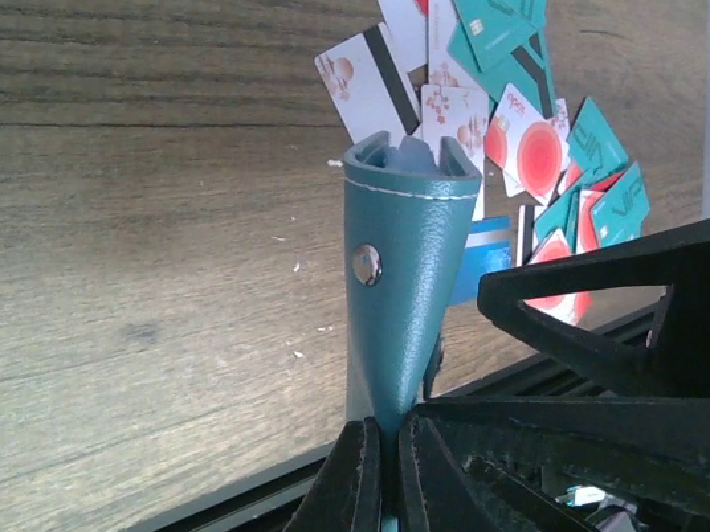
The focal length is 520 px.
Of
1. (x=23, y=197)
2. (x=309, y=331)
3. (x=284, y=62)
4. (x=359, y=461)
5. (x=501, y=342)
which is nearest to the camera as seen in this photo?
(x=359, y=461)

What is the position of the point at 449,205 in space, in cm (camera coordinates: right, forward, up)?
(1.4, 7.6, 0.9)

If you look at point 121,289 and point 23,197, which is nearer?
point 23,197

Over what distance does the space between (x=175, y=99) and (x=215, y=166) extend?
0.109 feet

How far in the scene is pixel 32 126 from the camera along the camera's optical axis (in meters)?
0.21

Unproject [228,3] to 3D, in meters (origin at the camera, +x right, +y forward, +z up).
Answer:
(-0.059, 0.243, 0.122)

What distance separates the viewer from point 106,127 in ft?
0.72

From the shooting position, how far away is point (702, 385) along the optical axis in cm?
16.0

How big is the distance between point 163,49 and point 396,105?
0.427ft

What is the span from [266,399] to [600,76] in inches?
14.41

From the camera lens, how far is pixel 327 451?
0.30 m

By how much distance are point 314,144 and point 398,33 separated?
8.7cm

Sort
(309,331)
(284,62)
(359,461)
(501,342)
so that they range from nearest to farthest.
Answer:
(359,461) < (284,62) < (309,331) < (501,342)

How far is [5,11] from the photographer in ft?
0.65

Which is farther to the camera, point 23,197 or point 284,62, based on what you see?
point 284,62

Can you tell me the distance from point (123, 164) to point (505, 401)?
18.9 cm

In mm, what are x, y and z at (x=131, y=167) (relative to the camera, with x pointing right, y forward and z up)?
(-95, 227, 42)

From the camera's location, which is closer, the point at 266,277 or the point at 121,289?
the point at 121,289

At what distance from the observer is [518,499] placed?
0.370 ft

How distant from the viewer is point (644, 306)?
0.50 metres

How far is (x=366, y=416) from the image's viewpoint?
92 millimetres

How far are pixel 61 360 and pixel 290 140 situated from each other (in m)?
0.14

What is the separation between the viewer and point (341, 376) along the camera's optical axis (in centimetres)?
30.0
